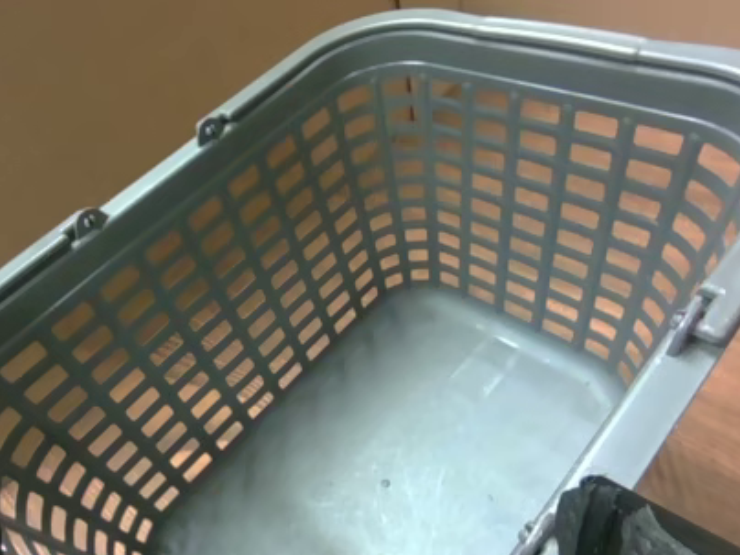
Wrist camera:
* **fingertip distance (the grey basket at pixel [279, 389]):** 42.9 cm
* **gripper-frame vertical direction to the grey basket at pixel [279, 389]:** down
